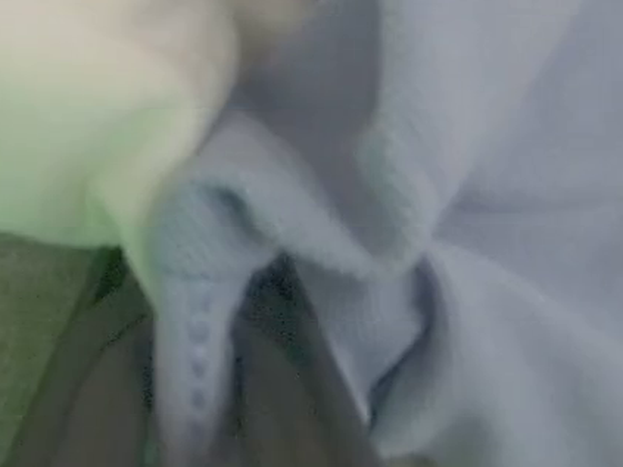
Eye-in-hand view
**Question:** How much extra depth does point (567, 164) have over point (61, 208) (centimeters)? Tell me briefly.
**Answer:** Roughly 4.2 cm.

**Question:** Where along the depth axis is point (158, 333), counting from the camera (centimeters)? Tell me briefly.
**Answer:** I'd estimate 7.7 cm.

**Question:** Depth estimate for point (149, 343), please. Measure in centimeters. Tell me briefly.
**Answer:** Somewhere near 7.7 cm.

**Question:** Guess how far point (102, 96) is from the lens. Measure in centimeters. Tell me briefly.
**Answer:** Close to 8.1 cm.

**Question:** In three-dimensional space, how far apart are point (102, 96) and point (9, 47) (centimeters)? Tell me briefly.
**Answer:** I'd say 1.2 cm.

